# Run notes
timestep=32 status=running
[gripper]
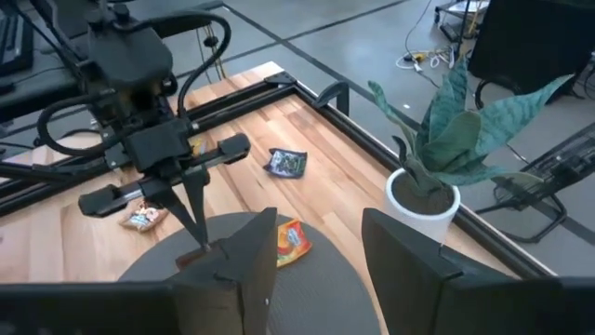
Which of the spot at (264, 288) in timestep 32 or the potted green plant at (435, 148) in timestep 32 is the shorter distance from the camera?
spot at (264, 288) in timestep 32

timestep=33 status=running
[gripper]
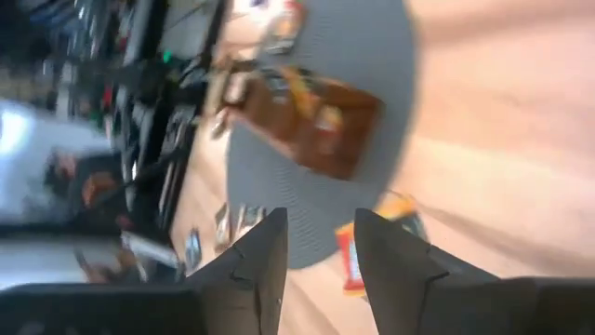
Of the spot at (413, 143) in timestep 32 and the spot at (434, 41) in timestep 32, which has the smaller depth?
spot at (413, 143) in timestep 32

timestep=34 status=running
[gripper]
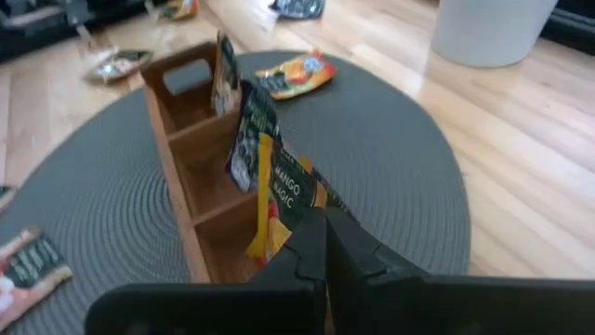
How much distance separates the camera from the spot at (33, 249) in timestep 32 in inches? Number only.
18.8

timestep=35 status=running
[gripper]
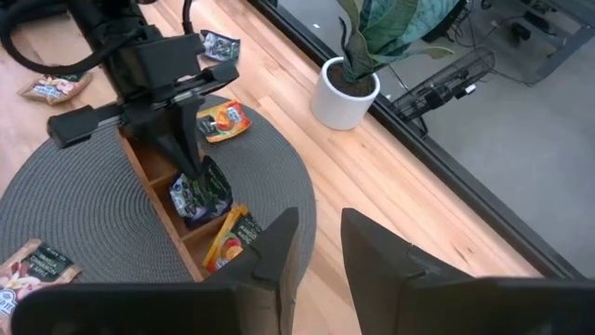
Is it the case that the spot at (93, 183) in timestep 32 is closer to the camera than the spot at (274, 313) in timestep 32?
no

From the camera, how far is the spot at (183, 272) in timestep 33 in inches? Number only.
24.6

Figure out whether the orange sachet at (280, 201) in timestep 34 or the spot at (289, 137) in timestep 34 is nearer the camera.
orange sachet at (280, 201) in timestep 34

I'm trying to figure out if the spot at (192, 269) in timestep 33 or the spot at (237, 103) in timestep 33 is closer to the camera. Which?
spot at (237, 103) in timestep 33

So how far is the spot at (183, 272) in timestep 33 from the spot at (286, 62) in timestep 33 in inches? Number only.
18.5

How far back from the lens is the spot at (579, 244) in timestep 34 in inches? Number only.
7.1

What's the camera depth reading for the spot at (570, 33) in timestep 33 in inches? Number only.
6.5

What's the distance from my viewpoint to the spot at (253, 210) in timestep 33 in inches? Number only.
16.4

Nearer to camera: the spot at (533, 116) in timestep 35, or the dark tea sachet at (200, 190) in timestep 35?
dark tea sachet at (200, 190) in timestep 35

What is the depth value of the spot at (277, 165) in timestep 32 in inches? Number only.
21.7

